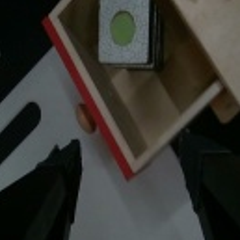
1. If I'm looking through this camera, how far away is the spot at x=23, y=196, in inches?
It's roughly 4 in from the lens.
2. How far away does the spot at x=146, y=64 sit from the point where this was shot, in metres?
Roughly 0.20 m.
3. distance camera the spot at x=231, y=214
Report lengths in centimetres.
Estimated at 10 cm.
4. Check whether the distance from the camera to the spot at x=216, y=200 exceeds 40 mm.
Yes
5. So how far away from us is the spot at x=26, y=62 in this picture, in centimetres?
I'd estimate 32 cm.
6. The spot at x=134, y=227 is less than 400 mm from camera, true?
Yes
